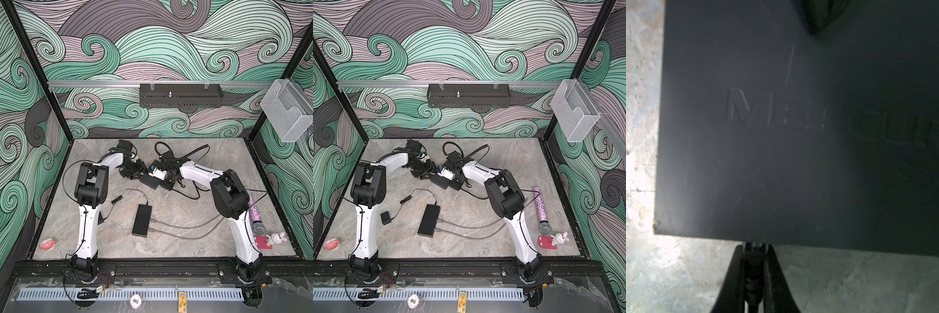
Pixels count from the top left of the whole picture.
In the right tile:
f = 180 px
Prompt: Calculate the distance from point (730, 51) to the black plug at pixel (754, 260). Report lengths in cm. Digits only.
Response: 8.6

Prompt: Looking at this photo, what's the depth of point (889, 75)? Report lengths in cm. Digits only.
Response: 8.5

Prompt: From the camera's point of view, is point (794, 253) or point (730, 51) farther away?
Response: point (794, 253)

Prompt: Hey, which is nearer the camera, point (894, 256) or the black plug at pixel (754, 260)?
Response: black plug at pixel (754, 260)

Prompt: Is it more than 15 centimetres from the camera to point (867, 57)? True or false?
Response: false

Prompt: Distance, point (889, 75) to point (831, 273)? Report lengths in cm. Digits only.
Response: 10.2

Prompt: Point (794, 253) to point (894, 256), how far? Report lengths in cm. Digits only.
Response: 6.0

